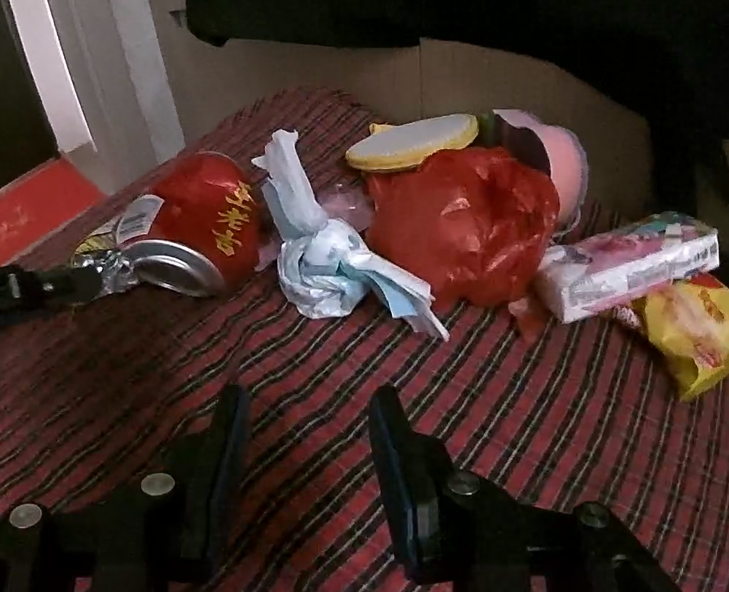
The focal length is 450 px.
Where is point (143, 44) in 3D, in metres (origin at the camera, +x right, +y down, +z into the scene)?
(-0.345, -0.409, 0.575)

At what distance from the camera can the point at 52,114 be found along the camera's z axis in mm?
1535

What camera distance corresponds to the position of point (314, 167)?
1.188 feet

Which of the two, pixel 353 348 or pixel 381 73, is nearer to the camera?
pixel 353 348

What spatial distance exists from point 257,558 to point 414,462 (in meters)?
0.106

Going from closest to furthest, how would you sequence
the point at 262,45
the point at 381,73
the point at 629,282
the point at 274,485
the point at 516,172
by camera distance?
the point at 274,485
the point at 629,282
the point at 516,172
the point at 381,73
the point at 262,45

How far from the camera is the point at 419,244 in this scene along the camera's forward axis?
217 mm

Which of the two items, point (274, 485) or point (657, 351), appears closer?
point (274, 485)

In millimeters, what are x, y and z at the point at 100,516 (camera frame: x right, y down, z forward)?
(-43, 38, 60)

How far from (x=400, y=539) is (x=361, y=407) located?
12.6 cm

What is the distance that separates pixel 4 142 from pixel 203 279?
201.7cm

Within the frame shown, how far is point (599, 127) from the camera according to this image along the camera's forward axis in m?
0.280

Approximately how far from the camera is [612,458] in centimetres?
17.3

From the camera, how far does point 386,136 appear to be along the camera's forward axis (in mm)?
356

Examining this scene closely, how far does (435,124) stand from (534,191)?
14.6 cm

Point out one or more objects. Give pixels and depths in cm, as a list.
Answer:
- knotted white-and-blue tissue wad (333, 263): 21.5 cm

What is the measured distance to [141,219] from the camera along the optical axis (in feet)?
0.744

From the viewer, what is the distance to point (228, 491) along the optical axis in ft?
0.255
